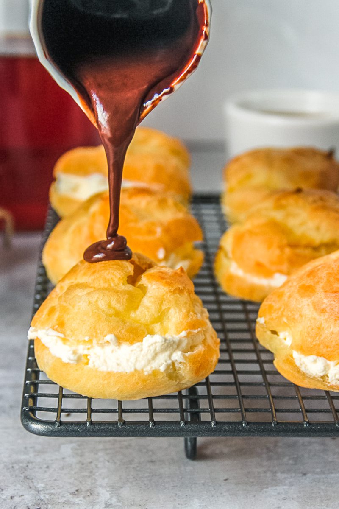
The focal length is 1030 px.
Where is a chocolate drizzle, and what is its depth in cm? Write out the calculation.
Position in the image: (108, 250)
Edge pixels: (83, 254), (128, 247)
Size in the image = √((128 − 83)² + (254 − 247)²) = 46 px
Real size ≈ 1.9 cm
Depth = focal length × real size / size in the image = 1030 × 1.9 / 46 = 42.5 cm
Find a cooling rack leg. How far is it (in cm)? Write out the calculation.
Position in the image: (192, 419)
Edge pixels: (190, 459), (193, 386)
Size in the image = √((193 − 190)² + (459 − 386)²) = 73 px
Real size ≈ 3.1 cm
Depth = focal length × real size / size in the image = 1030 × 3.1 / 73 = 43.7 cm
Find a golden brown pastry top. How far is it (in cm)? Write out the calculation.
Position in the image: (121, 302)
Edge pixels: (41, 305), (198, 298)
Size in the image = √((198 − 41)² + (305 − 298)²) = 157 px
Real size ≈ 6.4 cm
Depth = focal length × real size / size in the image = 1030 × 6.4 / 157 = 42.0 cm
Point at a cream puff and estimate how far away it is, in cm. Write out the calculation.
Position in the image: (124, 331)
Edge pixels: (31, 326), (216, 334)
Size in the image = √((216 − 31)² + (334 − 326)²) = 185 px
Real size ≈ 7.4 cm
Depth = focal length × real size / size in the image = 1030 × 7.4 / 185 = 41.2 cm
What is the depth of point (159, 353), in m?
0.407
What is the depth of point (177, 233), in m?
0.511
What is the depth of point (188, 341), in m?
0.414
